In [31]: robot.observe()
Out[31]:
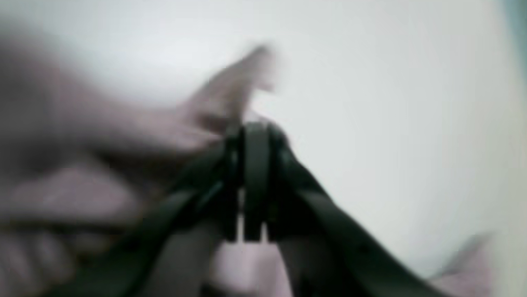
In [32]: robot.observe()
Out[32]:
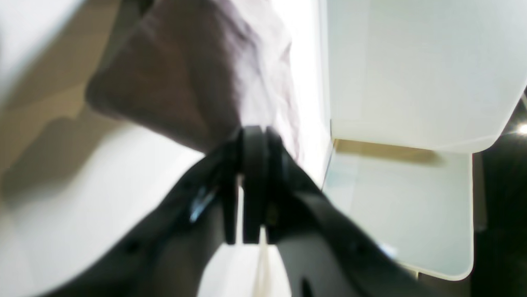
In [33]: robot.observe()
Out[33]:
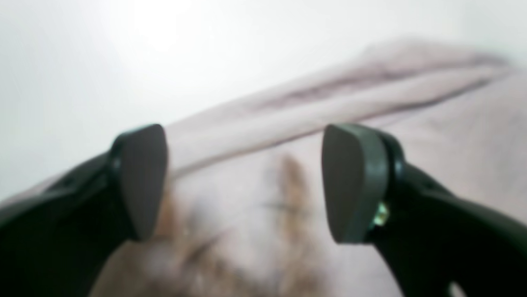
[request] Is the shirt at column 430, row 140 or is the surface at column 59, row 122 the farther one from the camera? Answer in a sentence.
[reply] The shirt at column 430, row 140, it's more distant.
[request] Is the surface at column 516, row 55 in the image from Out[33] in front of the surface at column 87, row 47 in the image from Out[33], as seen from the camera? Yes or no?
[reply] no
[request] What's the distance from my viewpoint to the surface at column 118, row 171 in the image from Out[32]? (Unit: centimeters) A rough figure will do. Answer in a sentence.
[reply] It's 21 cm away.
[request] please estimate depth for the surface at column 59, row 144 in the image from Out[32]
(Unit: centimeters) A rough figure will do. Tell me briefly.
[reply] Somewhere near 17 cm.
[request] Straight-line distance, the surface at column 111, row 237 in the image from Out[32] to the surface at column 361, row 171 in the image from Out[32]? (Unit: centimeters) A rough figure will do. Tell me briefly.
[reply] Roughly 98 cm.
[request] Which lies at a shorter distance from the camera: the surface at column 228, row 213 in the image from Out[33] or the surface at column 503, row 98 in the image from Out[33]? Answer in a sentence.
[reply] The surface at column 228, row 213 in the image from Out[33] is nearer the lens.
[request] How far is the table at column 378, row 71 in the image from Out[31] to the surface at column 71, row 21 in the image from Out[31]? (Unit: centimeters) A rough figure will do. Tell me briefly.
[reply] 22 cm
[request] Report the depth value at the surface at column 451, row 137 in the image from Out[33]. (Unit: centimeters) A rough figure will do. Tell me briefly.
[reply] 23 cm or so.
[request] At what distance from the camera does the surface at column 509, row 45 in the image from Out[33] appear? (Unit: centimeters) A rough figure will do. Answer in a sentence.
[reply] The depth is 23 cm.
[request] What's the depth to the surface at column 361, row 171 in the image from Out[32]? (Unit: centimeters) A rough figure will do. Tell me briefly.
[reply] 106 cm or so.
